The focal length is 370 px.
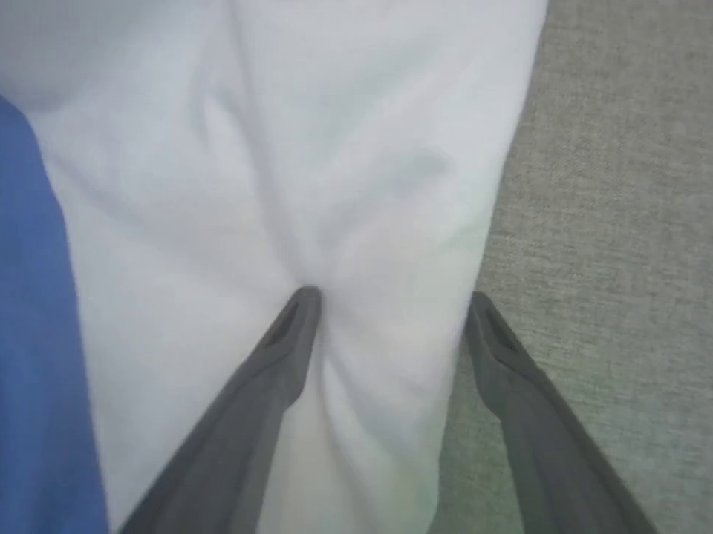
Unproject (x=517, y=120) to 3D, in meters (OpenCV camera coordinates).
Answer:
(0.050, -0.045, 0.110)

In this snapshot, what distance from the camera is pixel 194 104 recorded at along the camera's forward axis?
0.12 metres

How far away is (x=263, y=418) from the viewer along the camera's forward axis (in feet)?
0.24

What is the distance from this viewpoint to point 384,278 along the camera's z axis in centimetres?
10.4

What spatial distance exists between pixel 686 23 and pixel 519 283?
109mm

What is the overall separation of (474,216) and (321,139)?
54 millimetres

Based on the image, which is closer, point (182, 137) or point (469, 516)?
point (469, 516)

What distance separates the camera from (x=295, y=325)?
0.303 feet

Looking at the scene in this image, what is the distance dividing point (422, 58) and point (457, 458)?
11.9 centimetres

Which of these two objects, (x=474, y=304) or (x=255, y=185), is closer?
(x=474, y=304)

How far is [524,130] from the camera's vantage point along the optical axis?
0.359 feet

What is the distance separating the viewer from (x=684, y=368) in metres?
0.09

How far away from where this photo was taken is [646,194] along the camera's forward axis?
0.10m

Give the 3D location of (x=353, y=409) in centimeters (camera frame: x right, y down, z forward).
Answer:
(0.0, 3.9, 9.9)

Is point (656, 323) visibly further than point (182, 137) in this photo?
No

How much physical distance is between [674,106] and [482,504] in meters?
0.13

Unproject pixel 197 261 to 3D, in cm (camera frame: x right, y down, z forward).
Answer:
(-4.8, -0.2, 11.5)

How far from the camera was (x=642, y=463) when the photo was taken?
0.09 meters

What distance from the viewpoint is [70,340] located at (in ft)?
0.36

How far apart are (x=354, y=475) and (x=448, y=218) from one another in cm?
7.5

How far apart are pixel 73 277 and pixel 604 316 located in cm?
15.7
